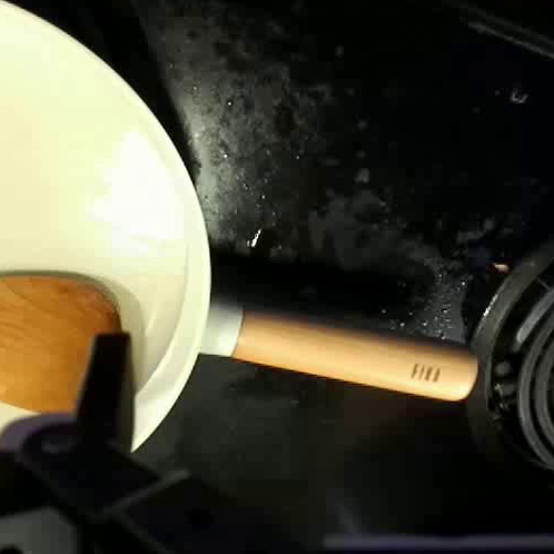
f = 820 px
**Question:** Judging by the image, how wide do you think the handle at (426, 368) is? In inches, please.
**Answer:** It measures about 1.2 inches.

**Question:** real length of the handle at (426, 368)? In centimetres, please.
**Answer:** 13.7 centimetres or so.

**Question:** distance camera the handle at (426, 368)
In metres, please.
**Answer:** That's 0.446 metres.

